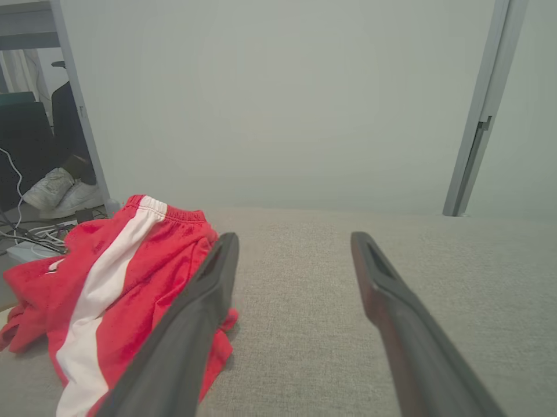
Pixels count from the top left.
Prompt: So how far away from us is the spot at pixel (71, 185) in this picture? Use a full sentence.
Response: The camera sees the spot at pixel (71, 185) at a depth of 1.334 m.

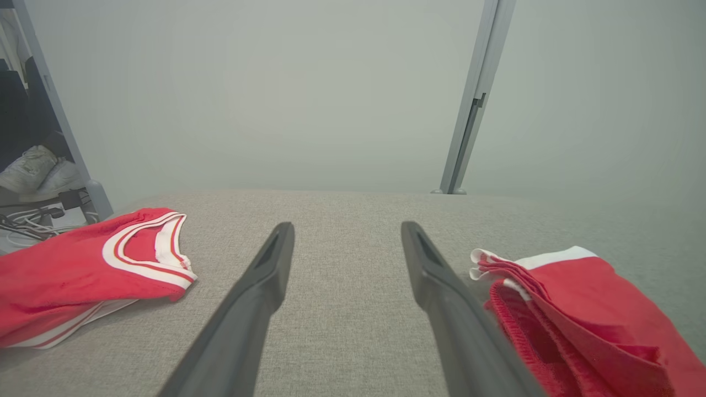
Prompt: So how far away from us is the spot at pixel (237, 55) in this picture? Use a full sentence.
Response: The camera sees the spot at pixel (237, 55) at a depth of 0.591 m.

